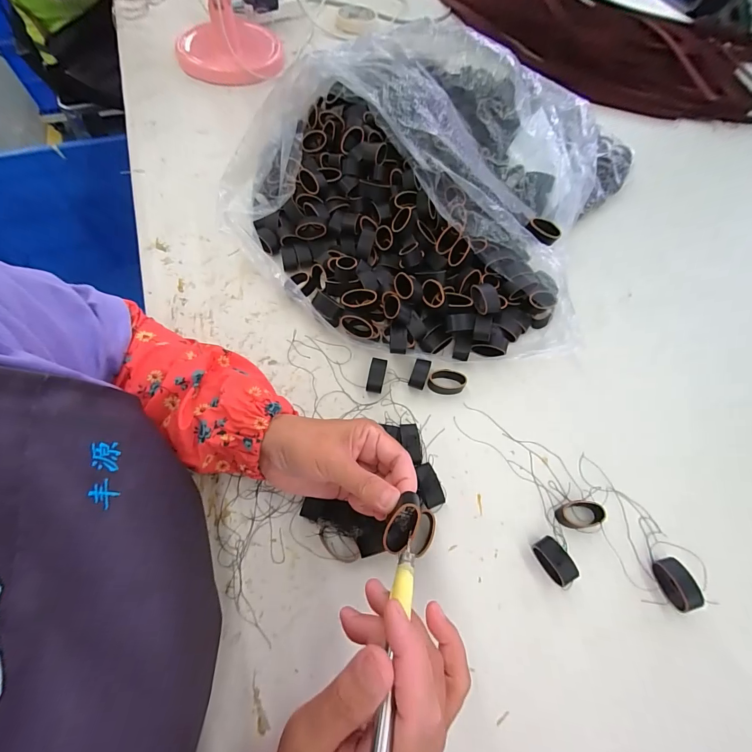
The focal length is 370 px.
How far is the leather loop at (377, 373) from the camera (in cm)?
40.6
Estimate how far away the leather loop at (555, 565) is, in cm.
32.0
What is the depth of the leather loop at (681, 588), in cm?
32.1
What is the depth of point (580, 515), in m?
0.339
